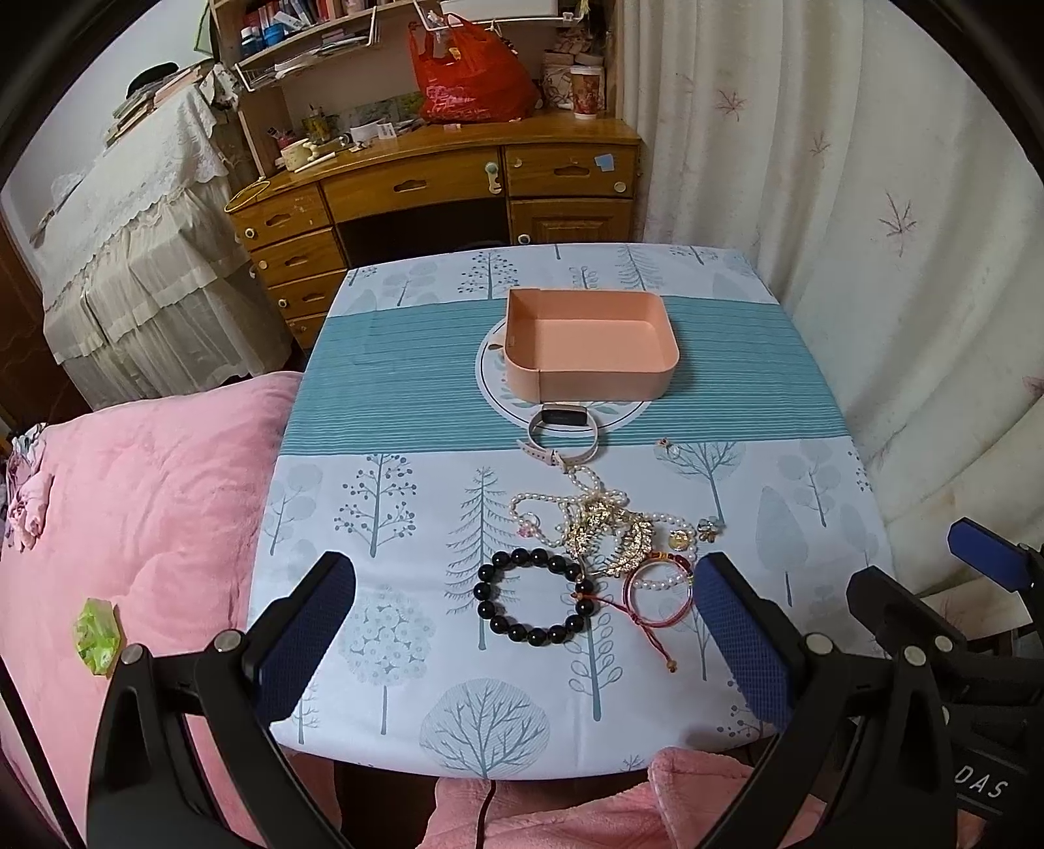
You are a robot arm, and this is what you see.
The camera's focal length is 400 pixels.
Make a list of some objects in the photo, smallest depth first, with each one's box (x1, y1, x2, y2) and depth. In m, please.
black bead bracelet: [473, 548, 596, 647], 0.299 m
gold bracelet: [563, 494, 654, 578], 0.330 m
pearl necklace: [509, 466, 697, 590], 0.332 m
pink rectangular box: [504, 289, 679, 403], 0.443 m
wooden desk: [230, 112, 639, 348], 0.847 m

